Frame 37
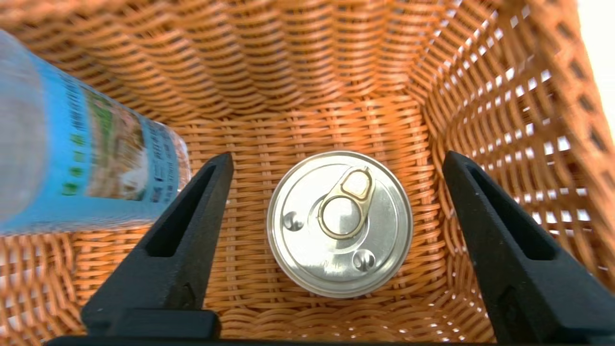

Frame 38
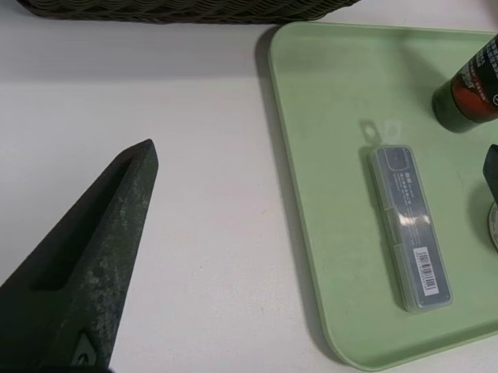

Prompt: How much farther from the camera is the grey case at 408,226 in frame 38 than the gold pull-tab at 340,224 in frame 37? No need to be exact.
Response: 18 cm

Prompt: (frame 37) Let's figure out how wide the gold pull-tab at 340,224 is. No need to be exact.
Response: 2 cm

